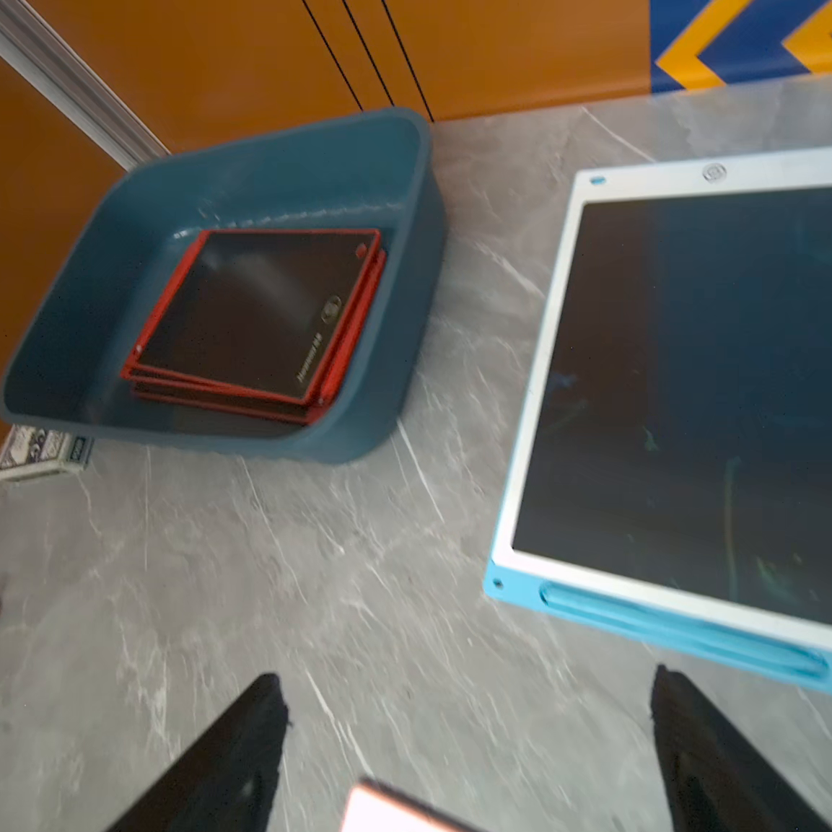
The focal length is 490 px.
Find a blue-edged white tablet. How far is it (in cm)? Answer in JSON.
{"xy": [708, 515], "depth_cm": 24.5}
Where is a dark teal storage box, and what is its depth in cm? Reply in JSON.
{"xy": [343, 172], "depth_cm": 39.8}
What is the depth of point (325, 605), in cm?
30.2
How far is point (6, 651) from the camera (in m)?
0.380
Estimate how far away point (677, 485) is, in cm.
25.5
